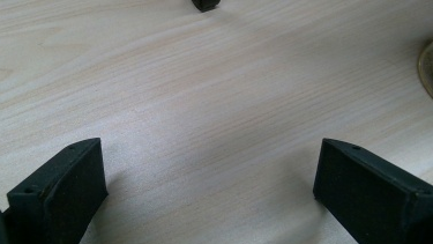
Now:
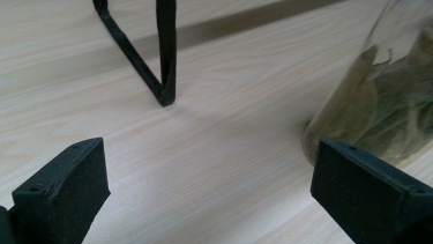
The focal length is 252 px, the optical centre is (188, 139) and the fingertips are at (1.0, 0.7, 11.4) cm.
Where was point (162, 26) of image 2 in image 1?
out of view
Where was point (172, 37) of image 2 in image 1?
out of view
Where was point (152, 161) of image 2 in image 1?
[186, 84]
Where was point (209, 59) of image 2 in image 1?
out of view
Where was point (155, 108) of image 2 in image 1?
[190, 13]
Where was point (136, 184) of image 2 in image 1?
[161, 115]
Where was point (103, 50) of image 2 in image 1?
out of view
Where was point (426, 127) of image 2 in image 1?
out of view
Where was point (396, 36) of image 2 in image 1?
out of view
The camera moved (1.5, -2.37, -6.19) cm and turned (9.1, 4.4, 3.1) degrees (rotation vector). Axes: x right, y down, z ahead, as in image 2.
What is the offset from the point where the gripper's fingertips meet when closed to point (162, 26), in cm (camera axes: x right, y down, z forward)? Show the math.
In image 1: out of view, so can't triangulate
Estimated depth ~ 16.3 cm
Right of the camera = (x - centre x) * depth / focal length = (162 - 188) * 16.3 / 252 = -1.7 cm
Down from the camera = (y - centre y) * depth / focal length = (26 - 139) * 16.3 / 252 = -7.3 cm
From the fingertips = (right, down, depth) - fingertips = (-1.7, -7.3, 16.3) - (1.0, 0.7, 11.4) = (-2.7, -8.0, 4.9) cm
Would the fingertips close on that exact spot? no
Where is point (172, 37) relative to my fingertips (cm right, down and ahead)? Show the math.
In image 1: out of view, so can't triangulate
Estimated depth ~ 17.2 cm
Right of the camera = (x - centre x) * depth / focal length = (172 - 188) * 17.2 / 252 = -1.1 cm
Down from the camera = (y - centre y) * depth / focal length = (37 - 139) * 17.2 / 252 = -7.0 cm
From the fingertips = (right, down, depth) - fingertips = (-1.1, -7.0, 17.2) - (1.0, 0.7, 11.4) = (-2.1, -7.7, 5.8) cm
Would the fingertips close on that exact spot? no
